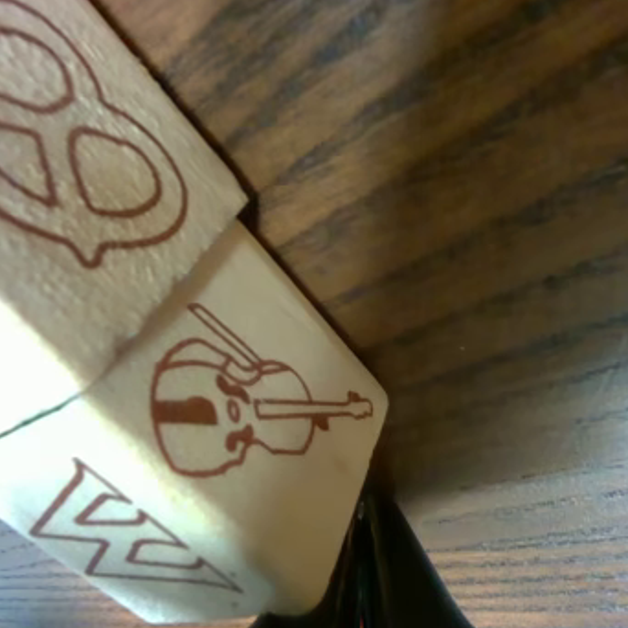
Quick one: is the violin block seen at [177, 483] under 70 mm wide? yes
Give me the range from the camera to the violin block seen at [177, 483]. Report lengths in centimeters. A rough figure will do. around 5 cm
